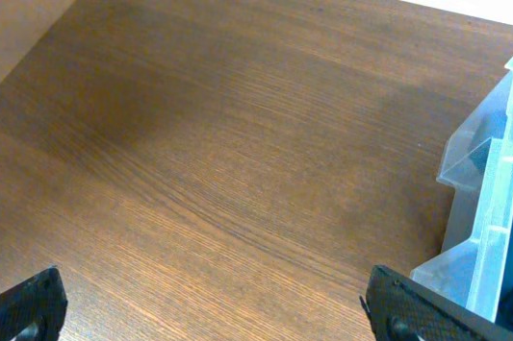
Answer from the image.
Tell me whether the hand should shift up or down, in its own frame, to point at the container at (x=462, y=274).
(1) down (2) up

1

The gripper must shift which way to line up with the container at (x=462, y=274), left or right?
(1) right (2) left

1

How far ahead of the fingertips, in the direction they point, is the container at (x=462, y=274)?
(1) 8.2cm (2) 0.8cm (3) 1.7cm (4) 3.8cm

1

